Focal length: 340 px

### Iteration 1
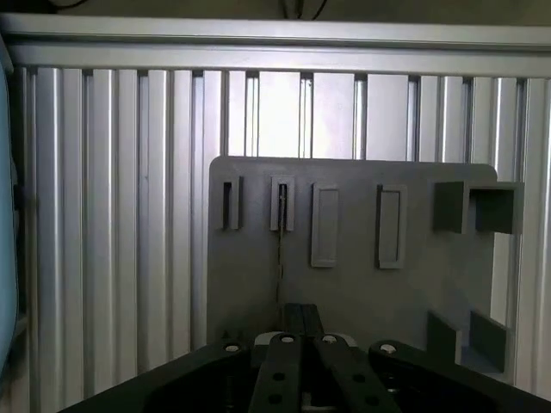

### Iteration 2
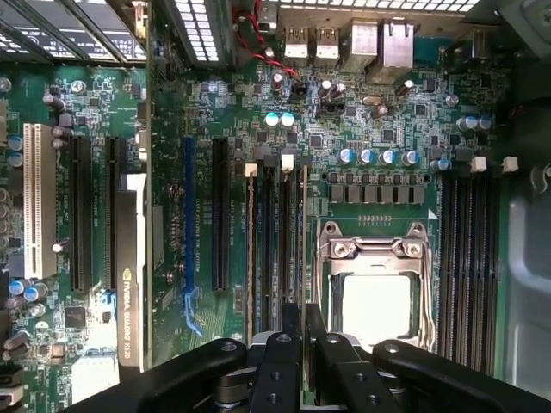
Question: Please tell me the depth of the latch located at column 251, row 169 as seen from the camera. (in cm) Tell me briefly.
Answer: Around 18.7 cm.

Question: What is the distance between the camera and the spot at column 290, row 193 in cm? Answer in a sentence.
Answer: The depth is 20.5 cm.

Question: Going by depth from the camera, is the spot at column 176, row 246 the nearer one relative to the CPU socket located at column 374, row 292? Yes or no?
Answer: yes

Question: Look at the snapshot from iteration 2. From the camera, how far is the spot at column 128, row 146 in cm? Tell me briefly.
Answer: Estimated at 20.1 cm.

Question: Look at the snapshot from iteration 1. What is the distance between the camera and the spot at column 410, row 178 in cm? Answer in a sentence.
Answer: It's 24.1 cm away.

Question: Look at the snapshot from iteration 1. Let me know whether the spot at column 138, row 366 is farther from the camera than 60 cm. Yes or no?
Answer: no

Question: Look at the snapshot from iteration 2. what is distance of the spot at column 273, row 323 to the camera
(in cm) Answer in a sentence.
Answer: That's 20.7 cm.

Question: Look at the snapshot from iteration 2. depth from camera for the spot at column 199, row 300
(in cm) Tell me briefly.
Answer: Roughly 20.7 cm.

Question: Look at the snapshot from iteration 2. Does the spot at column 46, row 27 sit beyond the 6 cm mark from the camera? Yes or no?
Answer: yes

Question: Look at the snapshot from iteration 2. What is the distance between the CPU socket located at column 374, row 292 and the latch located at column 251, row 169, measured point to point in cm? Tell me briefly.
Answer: Just about 10.6 cm.

